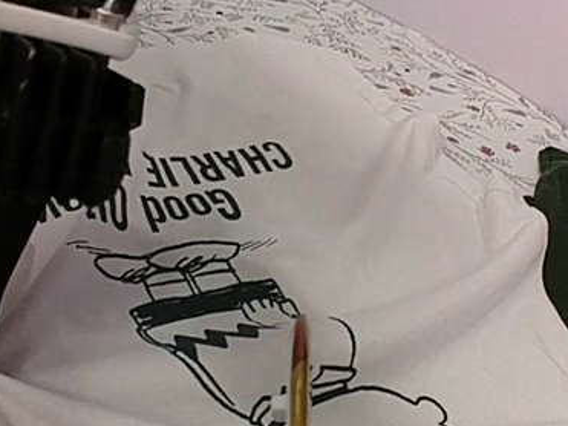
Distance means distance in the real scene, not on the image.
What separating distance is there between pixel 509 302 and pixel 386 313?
0.269ft

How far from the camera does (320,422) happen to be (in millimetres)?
205

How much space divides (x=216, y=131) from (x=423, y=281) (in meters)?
0.179

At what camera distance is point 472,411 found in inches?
8.69

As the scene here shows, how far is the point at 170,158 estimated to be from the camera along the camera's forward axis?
33.2 cm

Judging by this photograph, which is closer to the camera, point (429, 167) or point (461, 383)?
point (461, 383)

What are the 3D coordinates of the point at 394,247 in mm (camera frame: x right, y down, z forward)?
(65, 20, 303)

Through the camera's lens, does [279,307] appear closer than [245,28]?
Yes

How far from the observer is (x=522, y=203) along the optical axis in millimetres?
372

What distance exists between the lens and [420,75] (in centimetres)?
54.3

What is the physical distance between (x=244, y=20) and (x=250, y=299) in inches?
16.35

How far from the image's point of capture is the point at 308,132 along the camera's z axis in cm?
39.0

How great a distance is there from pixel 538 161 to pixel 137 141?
345 mm

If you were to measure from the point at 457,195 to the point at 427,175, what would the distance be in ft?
0.089

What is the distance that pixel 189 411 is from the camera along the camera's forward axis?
19.7 cm

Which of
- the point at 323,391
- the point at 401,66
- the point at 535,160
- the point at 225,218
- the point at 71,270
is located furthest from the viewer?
the point at 401,66

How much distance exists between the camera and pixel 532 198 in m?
0.381

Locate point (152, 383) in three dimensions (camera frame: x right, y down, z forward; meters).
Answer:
(-0.054, 0.070, 0.202)

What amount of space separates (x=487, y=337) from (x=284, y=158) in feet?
0.588

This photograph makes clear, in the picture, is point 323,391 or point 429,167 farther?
point 429,167

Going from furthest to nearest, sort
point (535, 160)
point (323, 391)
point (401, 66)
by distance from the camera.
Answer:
point (401, 66), point (535, 160), point (323, 391)

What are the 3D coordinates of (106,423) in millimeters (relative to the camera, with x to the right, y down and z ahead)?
(-65, 77, 174)

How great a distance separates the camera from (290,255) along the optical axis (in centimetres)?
28.2
